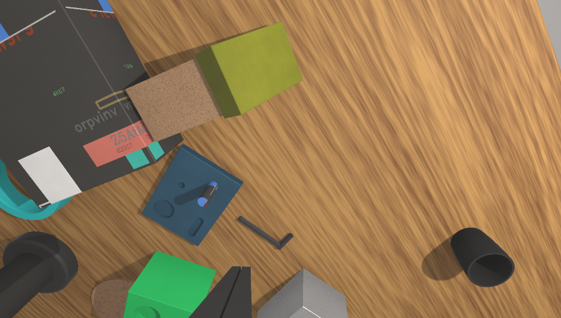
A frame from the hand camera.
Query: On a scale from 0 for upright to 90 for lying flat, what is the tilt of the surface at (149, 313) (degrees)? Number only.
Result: 90
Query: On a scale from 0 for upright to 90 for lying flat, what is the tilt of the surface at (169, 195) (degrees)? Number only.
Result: 90
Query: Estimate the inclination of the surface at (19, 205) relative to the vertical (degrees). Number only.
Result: 0
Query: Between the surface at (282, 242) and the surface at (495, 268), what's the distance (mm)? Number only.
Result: 234
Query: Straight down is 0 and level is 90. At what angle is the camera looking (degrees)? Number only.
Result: 23
